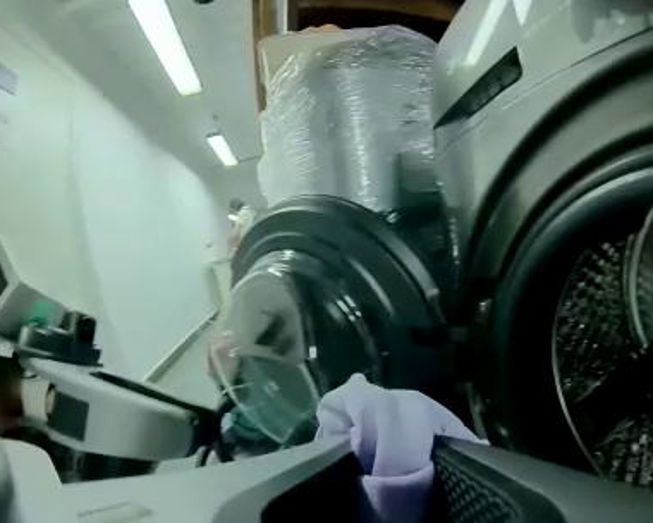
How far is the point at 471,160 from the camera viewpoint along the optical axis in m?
0.22

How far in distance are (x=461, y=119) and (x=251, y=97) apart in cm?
347.8

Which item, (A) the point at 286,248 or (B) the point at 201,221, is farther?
(B) the point at 201,221

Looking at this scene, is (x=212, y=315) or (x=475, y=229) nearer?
(x=475, y=229)

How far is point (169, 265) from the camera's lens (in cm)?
261.9

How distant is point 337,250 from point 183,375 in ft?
6.70

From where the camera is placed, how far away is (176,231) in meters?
2.93

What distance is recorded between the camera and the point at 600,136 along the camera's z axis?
0.09 meters

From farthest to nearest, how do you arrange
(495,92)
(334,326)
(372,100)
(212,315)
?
(212,315)
(372,100)
(334,326)
(495,92)

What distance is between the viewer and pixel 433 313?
279 millimetres

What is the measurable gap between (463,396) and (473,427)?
5.7 centimetres

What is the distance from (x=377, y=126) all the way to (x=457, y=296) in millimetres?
355

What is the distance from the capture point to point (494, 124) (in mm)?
179

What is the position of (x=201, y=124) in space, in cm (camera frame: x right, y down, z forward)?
(-169.0, -180.7, 337.9)

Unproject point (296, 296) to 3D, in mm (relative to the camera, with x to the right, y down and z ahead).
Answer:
(-37, 42, 319)

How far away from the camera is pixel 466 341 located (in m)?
0.27

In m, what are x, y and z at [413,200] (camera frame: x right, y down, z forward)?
(0.156, -0.118, 0.470)

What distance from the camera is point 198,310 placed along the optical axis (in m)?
3.03

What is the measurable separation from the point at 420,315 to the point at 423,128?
37.5 centimetres

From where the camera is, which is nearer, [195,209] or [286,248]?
[286,248]

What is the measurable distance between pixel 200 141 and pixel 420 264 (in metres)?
4.40

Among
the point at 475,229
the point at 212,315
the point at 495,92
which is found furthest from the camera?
the point at 212,315

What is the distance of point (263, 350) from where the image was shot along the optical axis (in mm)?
343
